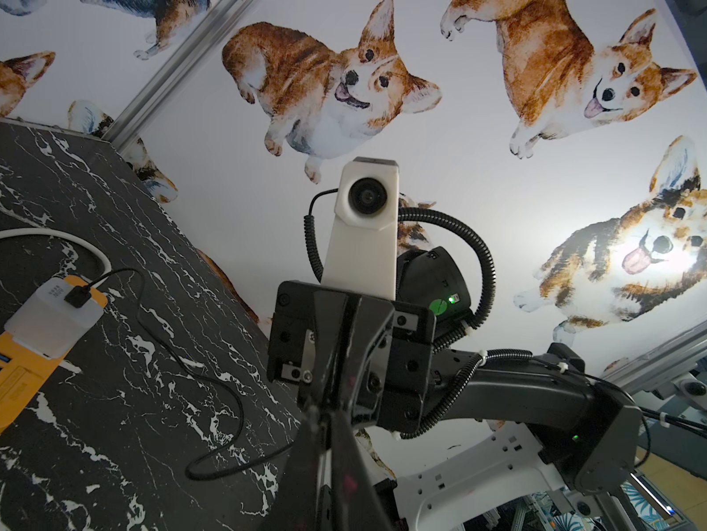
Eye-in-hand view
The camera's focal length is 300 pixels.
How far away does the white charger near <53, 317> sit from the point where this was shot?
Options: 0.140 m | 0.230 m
0.230 m
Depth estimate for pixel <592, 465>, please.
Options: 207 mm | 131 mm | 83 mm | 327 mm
327 mm
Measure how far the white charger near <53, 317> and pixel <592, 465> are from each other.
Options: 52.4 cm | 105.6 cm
52.4 cm
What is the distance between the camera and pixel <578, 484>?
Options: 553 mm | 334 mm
334 mm
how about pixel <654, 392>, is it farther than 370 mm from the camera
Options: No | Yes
Yes
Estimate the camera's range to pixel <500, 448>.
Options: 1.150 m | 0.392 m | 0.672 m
0.392 m
